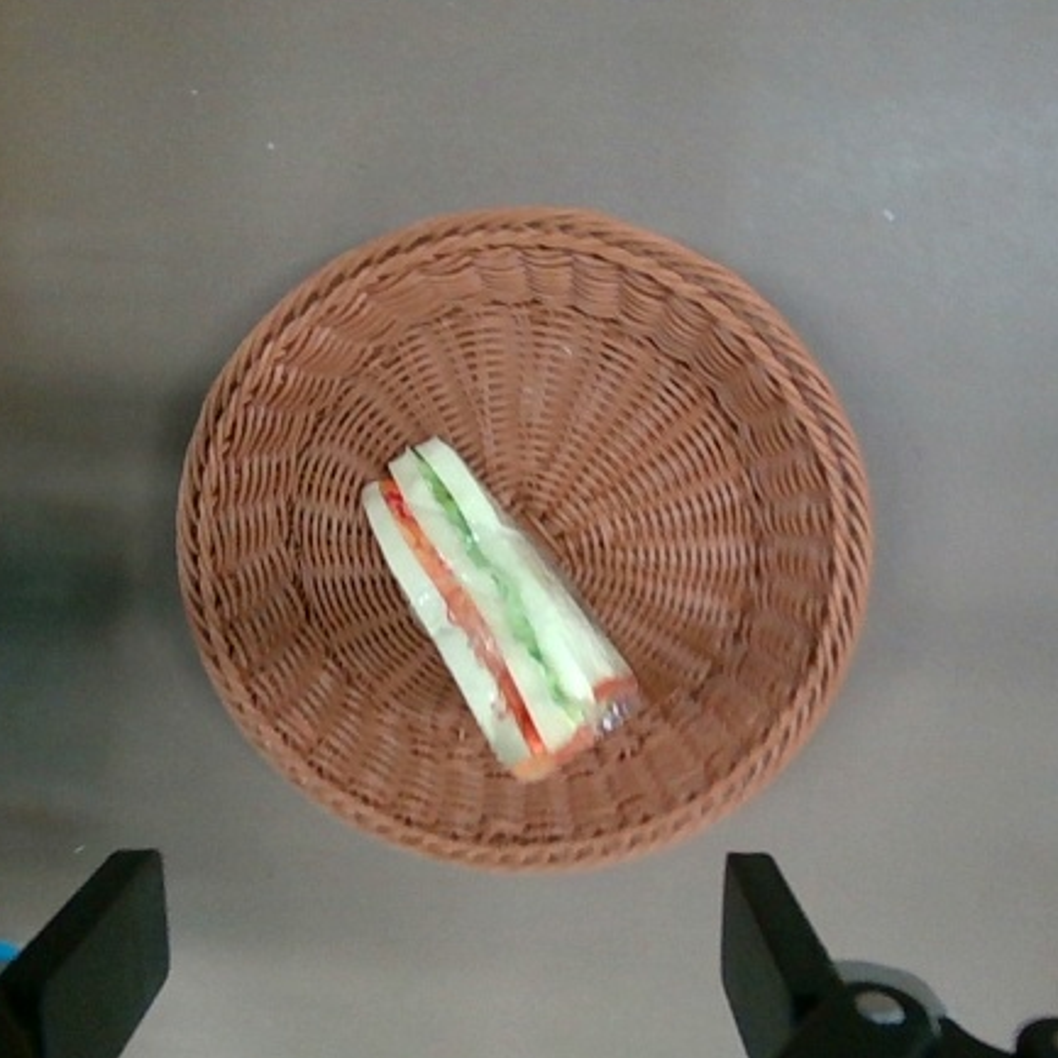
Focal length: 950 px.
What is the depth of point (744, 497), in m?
0.431
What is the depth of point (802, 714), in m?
0.413
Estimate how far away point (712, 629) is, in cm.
45.0
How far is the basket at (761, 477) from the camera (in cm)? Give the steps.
Physical span ~ 29.1 cm
Opposite edges: (177, 539), (871, 539)
Apparent span = 871 - 177 = 694 px
Distance = focal length * physical span / apparent span = 950 * 29.1 / 694 = 39.8 cm
